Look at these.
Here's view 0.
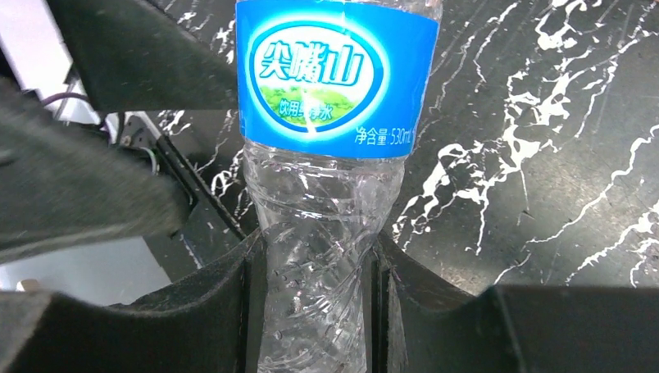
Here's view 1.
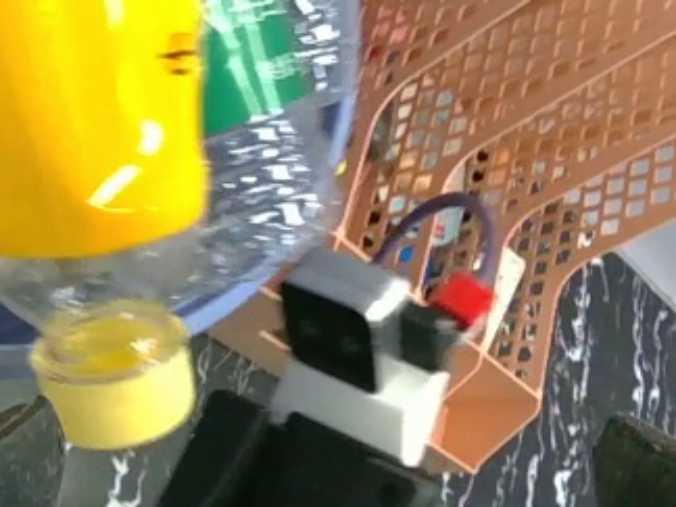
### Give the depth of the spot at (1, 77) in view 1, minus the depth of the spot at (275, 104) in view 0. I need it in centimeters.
4.1

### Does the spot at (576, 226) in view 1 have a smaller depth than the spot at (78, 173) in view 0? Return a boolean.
False

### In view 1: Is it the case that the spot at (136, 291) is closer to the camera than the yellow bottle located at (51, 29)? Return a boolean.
False

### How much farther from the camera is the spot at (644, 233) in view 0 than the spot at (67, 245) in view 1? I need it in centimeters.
7.0

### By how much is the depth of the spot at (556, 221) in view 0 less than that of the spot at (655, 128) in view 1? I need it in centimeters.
39.6

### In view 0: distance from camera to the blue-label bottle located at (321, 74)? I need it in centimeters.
9.1

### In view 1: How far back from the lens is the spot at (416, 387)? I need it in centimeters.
31.5

